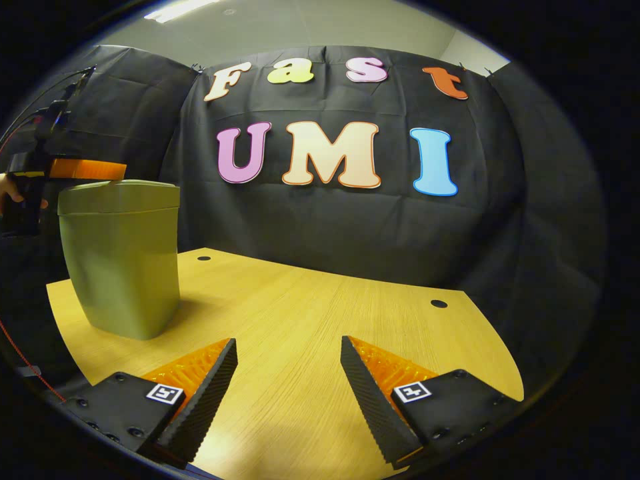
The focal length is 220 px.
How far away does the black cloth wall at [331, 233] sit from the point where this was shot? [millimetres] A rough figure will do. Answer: Approximately 753 millimetres
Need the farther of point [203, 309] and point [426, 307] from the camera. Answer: Point [426, 307]
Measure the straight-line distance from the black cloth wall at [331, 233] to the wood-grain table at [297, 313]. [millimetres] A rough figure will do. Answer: Approximately 394 millimetres
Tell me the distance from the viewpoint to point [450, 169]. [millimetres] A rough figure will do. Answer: Approximately 604 millimetres
